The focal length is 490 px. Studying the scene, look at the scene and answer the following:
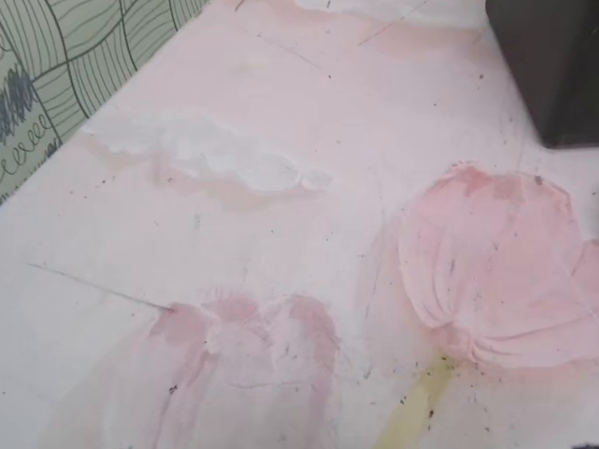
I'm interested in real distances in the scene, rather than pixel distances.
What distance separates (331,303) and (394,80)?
0.16 metres

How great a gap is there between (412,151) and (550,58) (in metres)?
0.08

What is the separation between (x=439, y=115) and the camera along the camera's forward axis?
28.3 centimetres

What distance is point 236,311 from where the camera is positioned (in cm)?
22.0

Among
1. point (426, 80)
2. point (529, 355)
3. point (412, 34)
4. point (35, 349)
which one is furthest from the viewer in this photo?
point (412, 34)

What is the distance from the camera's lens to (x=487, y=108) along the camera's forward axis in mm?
283

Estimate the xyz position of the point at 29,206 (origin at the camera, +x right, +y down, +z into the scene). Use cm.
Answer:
(-13.5, -1.0, 26.8)

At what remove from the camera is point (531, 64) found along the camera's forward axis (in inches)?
10.18

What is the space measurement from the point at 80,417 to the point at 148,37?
0.30 m

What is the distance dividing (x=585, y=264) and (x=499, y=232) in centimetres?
4.0

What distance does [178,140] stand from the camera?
29.0 centimetres

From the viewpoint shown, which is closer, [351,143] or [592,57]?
[592,57]

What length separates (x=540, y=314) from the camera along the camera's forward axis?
0.662 ft

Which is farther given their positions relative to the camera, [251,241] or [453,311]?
[251,241]

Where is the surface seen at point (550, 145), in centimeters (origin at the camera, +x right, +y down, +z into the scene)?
(13.8, -4.1, 25.4)

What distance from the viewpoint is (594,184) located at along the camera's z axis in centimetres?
24.0

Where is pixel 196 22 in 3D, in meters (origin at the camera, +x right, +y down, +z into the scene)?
(-0.073, -0.140, 0.367)

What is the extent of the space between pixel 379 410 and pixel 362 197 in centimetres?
10.2

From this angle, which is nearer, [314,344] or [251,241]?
[314,344]

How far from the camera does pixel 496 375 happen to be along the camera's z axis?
0.19 metres

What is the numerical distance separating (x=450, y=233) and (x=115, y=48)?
29.0 centimetres

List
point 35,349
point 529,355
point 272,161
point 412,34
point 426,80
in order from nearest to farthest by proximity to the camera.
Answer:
point 529,355
point 35,349
point 272,161
point 426,80
point 412,34

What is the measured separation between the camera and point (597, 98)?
22.3 cm
